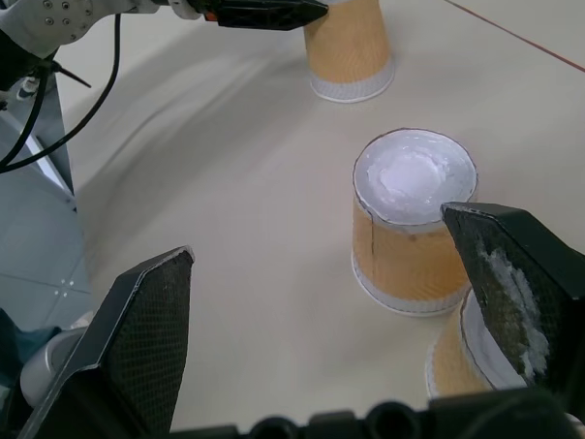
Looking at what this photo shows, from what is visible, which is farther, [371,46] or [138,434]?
[371,46]

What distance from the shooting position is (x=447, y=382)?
0.157 m

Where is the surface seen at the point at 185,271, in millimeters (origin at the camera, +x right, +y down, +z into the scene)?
(-28, 14, 99)

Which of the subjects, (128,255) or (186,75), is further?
(186,75)

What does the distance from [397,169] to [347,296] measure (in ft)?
0.282

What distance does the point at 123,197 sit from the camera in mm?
311

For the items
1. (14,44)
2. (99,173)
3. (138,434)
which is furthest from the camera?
(99,173)

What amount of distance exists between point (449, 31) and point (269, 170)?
0.213 meters

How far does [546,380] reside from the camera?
0.218 ft

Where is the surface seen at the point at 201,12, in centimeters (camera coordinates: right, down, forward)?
(-6.8, -15.6, 28.3)

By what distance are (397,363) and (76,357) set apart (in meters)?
0.177

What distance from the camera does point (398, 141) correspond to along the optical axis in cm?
18.4

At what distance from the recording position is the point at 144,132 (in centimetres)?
35.0

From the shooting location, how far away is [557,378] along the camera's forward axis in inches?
2.53

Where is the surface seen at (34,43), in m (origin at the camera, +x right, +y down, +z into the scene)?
(-0.185, -0.126, 0.265)

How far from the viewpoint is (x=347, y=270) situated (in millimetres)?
236

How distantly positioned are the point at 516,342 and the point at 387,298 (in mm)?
140

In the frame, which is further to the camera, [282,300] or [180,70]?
[180,70]

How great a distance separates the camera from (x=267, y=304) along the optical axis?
233mm

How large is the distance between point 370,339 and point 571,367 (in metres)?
0.155

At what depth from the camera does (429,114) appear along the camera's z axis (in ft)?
0.975

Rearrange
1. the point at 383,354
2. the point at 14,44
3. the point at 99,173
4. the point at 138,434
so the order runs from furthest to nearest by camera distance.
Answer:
the point at 99,173
the point at 14,44
the point at 383,354
the point at 138,434

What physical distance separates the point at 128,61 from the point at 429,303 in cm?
39.7
